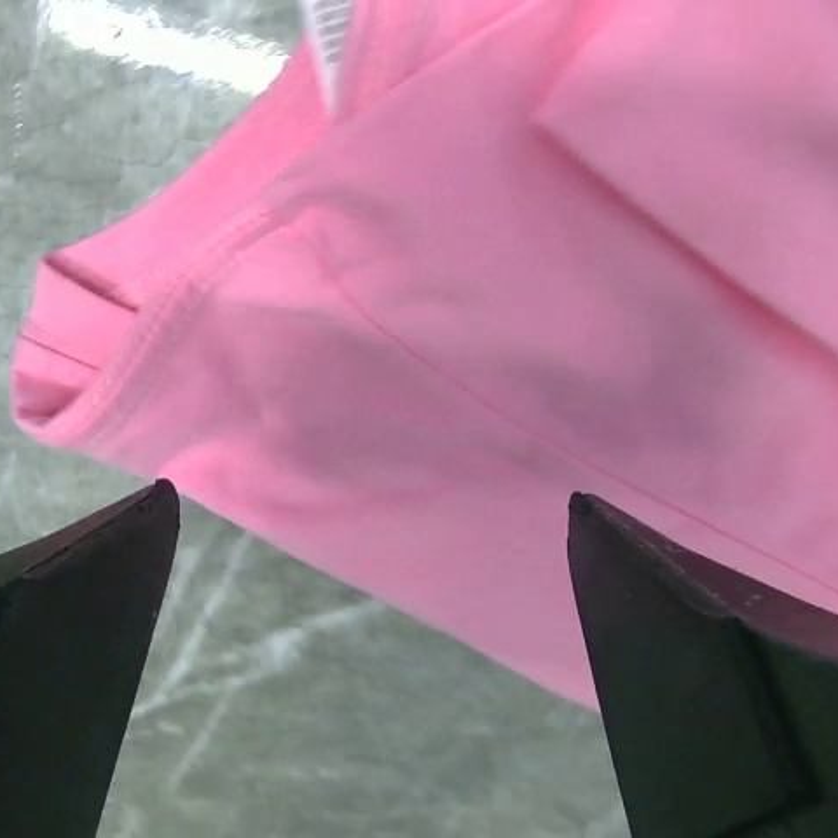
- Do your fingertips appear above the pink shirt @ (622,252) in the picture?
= No
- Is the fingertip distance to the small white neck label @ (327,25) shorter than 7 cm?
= No
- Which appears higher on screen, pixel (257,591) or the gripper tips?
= The gripper tips
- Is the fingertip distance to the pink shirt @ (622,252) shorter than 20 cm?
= Yes
